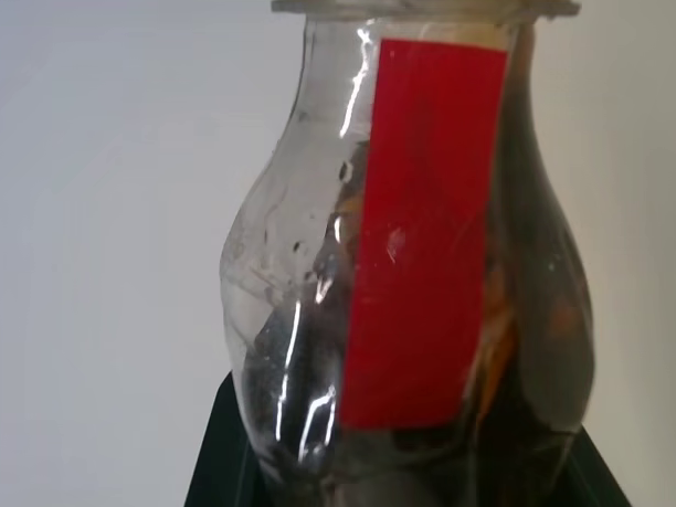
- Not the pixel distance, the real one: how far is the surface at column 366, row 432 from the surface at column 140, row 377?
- About 30.6 centimeters
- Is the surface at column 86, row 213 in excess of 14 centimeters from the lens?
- Yes
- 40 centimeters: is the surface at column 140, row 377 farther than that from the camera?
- No
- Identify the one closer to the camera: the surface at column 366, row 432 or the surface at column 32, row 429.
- The surface at column 366, row 432
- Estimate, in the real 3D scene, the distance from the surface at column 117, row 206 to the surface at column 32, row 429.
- About 17.9 centimeters
